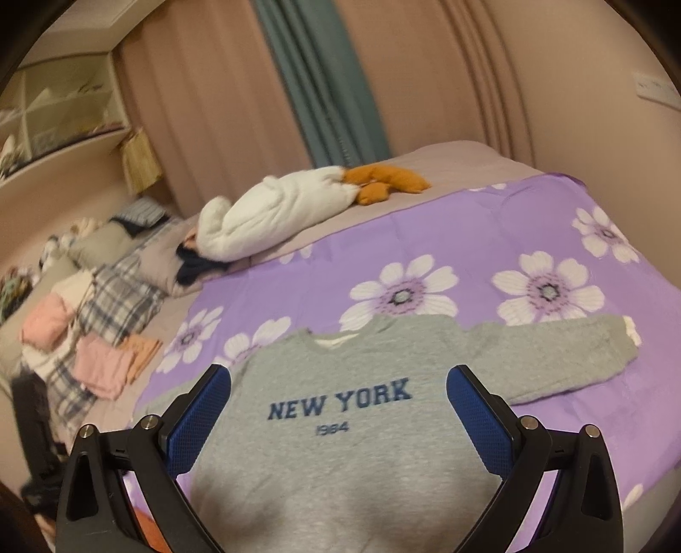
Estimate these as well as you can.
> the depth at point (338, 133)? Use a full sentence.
Along the camera's viewing axis, point (338, 133) is 1207 millimetres out.
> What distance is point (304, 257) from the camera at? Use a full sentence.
The depth of point (304, 257) is 752 millimetres.
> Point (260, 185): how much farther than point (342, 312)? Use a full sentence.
The front-to-back separation from point (342, 312) back to point (260, 185) is 272 millimetres.
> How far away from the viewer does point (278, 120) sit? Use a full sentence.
The distance between the camera and point (278, 120) comes out to 1189 millimetres.
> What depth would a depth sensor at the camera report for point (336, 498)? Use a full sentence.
Point (336, 498) lies at roughly 237 millimetres from the camera.
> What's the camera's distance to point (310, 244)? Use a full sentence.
The picture puts point (310, 244) at a depth of 753 millimetres.
